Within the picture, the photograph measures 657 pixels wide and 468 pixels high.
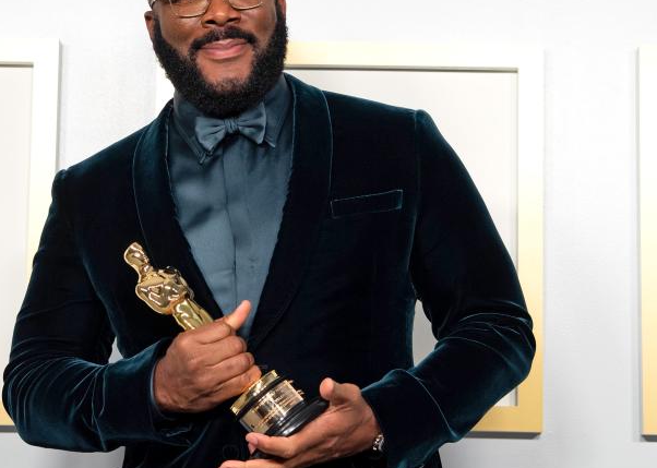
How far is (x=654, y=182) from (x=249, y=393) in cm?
128

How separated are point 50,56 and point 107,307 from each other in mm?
853

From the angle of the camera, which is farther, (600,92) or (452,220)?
(600,92)

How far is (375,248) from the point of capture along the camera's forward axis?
5.37 feet

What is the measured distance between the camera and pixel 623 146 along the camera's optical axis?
2.45 metres

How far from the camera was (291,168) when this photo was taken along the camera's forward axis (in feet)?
5.45

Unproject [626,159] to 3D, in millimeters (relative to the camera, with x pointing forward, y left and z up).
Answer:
(2444, -602, 150)

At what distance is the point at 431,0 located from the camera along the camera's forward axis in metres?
2.46

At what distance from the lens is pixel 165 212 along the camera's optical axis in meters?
1.65

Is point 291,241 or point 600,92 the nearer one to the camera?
point 291,241

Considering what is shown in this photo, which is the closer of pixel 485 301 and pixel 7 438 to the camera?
pixel 485 301

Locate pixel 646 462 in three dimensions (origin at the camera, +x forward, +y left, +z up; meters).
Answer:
(2.37, -0.63, -0.45)

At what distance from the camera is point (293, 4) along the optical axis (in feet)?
8.02

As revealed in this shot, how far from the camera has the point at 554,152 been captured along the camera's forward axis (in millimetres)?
2440

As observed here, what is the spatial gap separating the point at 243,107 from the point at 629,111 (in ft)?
3.47

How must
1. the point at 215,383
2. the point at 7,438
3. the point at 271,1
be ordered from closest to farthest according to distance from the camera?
1. the point at 215,383
2. the point at 271,1
3. the point at 7,438

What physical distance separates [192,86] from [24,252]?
2.76 ft

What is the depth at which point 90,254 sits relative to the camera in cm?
174

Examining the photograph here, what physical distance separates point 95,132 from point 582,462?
1182 millimetres

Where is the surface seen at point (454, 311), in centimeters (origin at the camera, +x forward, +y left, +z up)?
(164, -17, -11)

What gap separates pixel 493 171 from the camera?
2.42 metres

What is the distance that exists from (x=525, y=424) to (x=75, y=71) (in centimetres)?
116

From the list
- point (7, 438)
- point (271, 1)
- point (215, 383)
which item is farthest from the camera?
point (7, 438)
